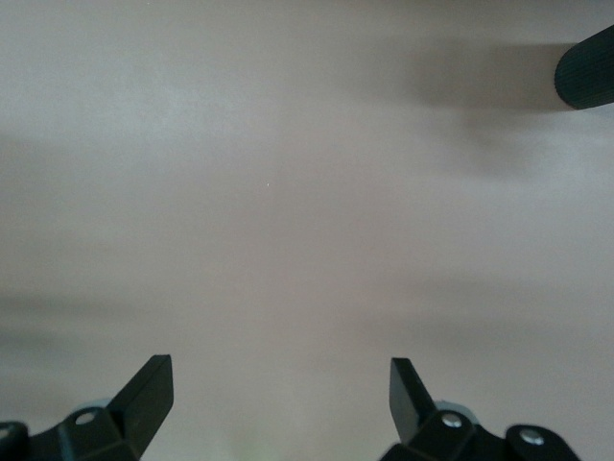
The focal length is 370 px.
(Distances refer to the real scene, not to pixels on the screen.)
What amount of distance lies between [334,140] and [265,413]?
478mm

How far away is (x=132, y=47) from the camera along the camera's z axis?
0.561 meters

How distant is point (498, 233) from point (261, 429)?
522mm

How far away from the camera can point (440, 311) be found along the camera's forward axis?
610 millimetres

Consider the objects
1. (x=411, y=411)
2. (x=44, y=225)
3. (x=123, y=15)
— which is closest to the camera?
(x=411, y=411)

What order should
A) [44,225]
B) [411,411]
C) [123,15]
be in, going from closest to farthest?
[411,411], [123,15], [44,225]

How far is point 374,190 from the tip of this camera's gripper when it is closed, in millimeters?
452

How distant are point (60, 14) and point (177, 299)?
1.545 feet

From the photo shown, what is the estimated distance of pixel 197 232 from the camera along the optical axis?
1.973ft

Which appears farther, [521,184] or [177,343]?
[177,343]

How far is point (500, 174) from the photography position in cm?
57.4

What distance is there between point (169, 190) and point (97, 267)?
0.182m

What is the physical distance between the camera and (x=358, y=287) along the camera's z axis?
0.608 meters

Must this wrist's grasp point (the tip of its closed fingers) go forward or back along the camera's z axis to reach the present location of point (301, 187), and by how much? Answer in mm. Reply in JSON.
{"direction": "forward", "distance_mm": 422}

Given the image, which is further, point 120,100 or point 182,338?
point 182,338

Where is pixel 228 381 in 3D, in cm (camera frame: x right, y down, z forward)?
(-13.9, 25.9, 63.9)

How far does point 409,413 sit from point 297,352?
1.743 ft

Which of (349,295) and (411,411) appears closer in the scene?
(411,411)

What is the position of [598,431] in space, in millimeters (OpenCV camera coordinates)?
(496, 343, 634)

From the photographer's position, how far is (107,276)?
617 mm

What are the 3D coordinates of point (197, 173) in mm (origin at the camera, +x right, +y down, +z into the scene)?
(-178, -93, 587)

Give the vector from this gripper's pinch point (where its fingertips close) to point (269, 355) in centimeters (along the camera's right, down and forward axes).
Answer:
(-5.8, 15.1, 46.6)

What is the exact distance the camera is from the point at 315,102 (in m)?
0.566

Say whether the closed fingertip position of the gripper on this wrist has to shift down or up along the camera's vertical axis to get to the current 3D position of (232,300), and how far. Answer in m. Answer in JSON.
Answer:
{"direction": "down", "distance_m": 0.053}

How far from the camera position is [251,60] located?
1.834 ft

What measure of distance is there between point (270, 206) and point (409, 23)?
1.125ft

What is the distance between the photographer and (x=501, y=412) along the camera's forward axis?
2.079 feet
